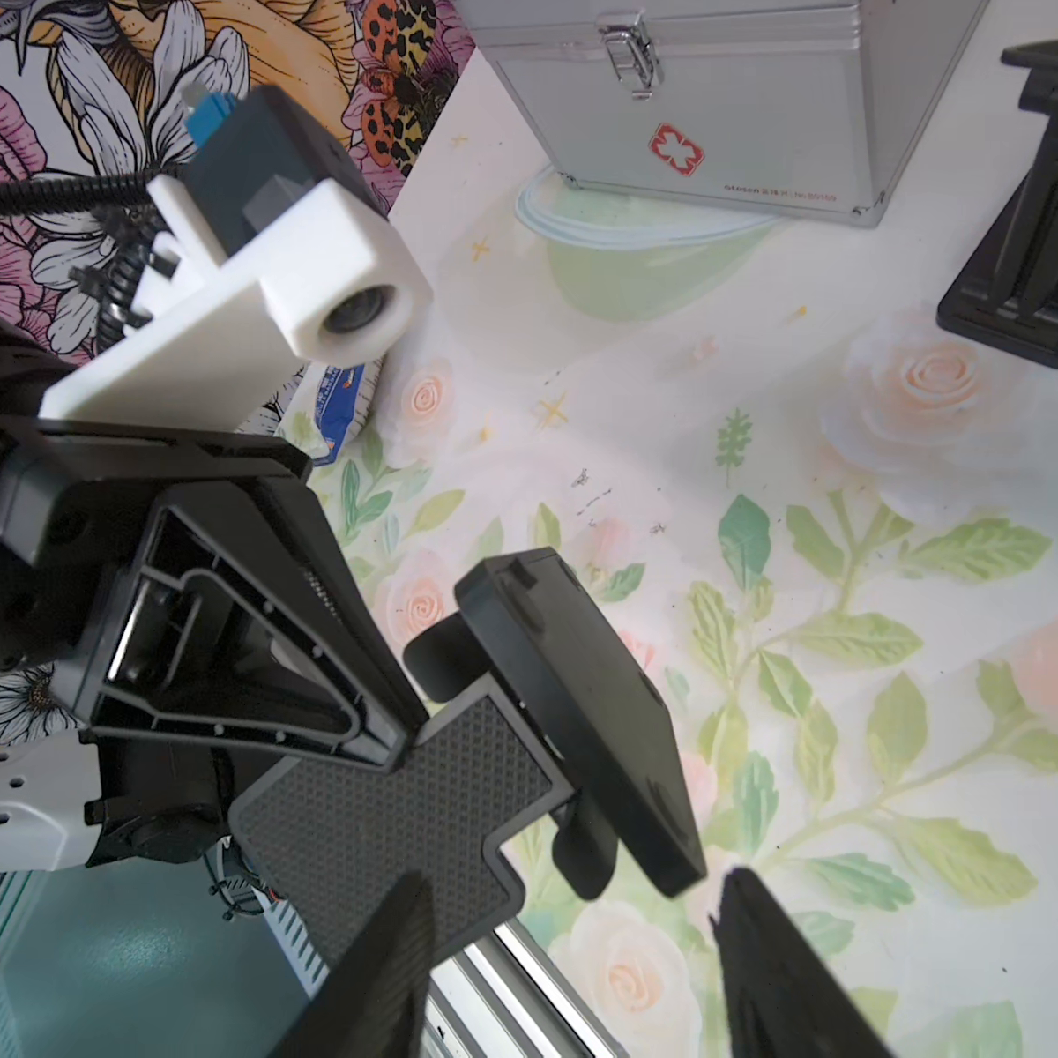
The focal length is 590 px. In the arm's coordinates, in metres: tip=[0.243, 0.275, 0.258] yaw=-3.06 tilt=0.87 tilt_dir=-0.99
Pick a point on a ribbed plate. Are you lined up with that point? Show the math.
Ribbed plate: pixel (383, 807)
Where the gripper would land, going straight down: (815, 781)
Error right in the picture ~ -0.072 m
Error up in the picture ~ 0.005 m (as if seen from straight overhead; perspective puts the point's pixel below the landing spot)
Picture right, in the arm's axes = (cos(yaw), sin(yaw)) = (cos(-3.06), sin(-3.06)) = (-0.997, -0.082)
Picture up, in the arm's axes = (-sin(yaw), cos(yaw)) = (0.082, -0.997)
Move = error right * picture right + error up * picture up = -0.072 * (-0.997, -0.082) + 0.005 * (0.082, -0.997) = (0.072, 0.001) m
Goal = tip + move = (0.243, 0.275) + (0.072, 0.001) = (0.315, 0.276) m
Length of the move = sqrt(0.072**2 + 0.001**2) = 0.072 m
Lined up (within 0.02 m)? 0.072 >= 0.02, so no
